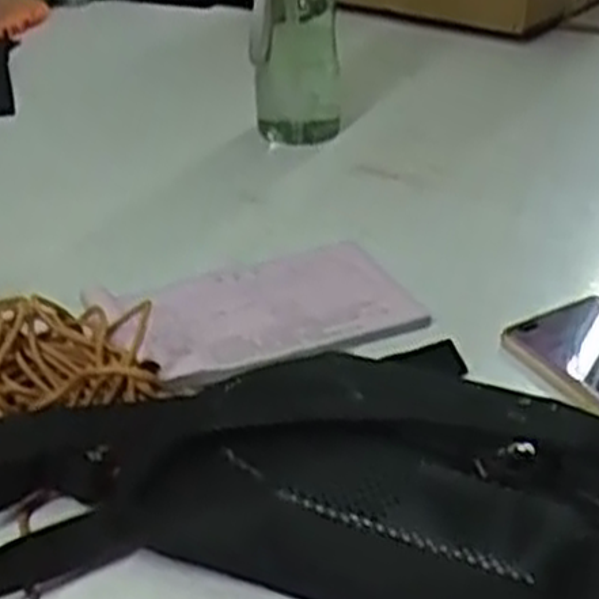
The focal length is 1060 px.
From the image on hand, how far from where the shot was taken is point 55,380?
0.590 meters

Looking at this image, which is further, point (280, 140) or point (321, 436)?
point (280, 140)

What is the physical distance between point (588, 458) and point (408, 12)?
0.877 metres

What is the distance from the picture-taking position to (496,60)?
110.8 centimetres

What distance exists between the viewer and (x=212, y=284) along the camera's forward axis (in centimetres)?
68.8

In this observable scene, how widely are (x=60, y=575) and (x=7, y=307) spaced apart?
0.193 meters

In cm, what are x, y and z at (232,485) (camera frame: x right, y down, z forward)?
(-3.2, 8.8, 49.9)

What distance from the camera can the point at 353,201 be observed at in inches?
32.83

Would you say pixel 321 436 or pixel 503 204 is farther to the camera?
pixel 503 204

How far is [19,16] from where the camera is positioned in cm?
119.2

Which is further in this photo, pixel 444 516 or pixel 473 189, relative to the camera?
pixel 473 189

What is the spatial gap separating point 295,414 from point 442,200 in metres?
0.397

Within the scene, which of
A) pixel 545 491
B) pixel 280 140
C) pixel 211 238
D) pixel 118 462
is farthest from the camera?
pixel 280 140

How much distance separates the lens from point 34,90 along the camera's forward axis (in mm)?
1023

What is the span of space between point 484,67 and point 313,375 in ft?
2.160

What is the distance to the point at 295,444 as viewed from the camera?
0.476 metres

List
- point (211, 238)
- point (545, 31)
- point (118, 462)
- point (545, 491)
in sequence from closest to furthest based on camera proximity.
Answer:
point (545, 491), point (118, 462), point (211, 238), point (545, 31)

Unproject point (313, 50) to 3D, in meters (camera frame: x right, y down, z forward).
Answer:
(0.011, -0.205, 0.897)

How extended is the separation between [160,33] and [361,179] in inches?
18.06

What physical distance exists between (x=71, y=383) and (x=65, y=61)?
23.50 inches

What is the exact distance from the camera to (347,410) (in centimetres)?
47.1

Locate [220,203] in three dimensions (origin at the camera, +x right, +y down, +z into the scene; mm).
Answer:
(-61, -74, 829)

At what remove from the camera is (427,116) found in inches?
41.07
